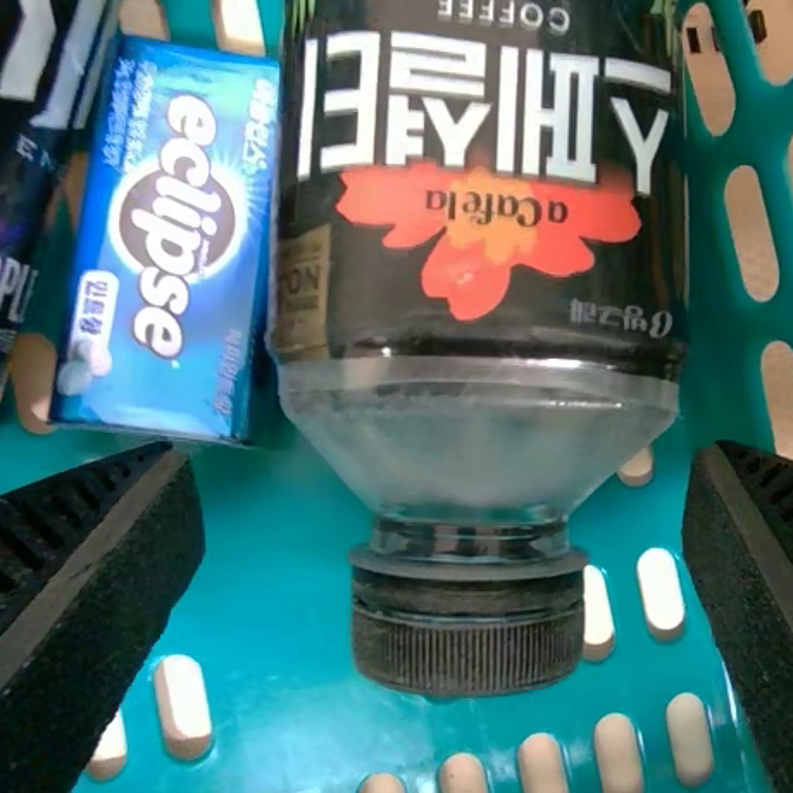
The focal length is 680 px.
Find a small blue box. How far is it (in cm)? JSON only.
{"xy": [171, 250], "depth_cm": 12.4}
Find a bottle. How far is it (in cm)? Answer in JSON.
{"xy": [478, 343], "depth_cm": 8.7}
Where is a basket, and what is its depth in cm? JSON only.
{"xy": [247, 724], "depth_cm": 14.4}
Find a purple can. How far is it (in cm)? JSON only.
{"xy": [18, 61], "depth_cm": 10.5}
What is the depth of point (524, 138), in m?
0.088
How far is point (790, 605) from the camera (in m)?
0.078
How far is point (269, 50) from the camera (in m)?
0.150
